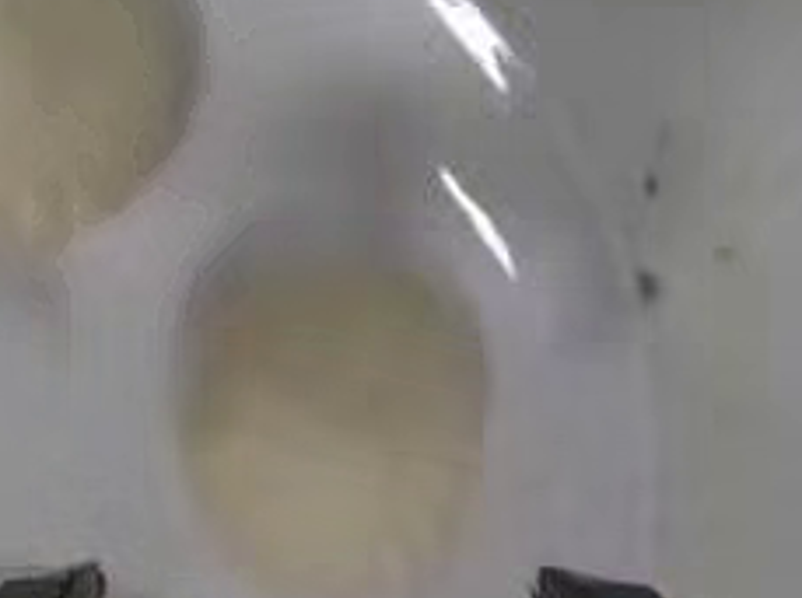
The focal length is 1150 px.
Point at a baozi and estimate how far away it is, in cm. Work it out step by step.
Pixel: (337, 417)
Endpoints: (179, 418), (483, 427)
Size in pixels = √((483 - 179)² + (427 - 418)²) = 304 px
True size ≈ 8.3 cm
Distance from the camera = focal length × true size / size in pixels = 1150 × 8.3 / 304 = 31.4 cm
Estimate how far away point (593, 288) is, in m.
0.310
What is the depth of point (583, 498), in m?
0.313
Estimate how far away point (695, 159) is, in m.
0.336
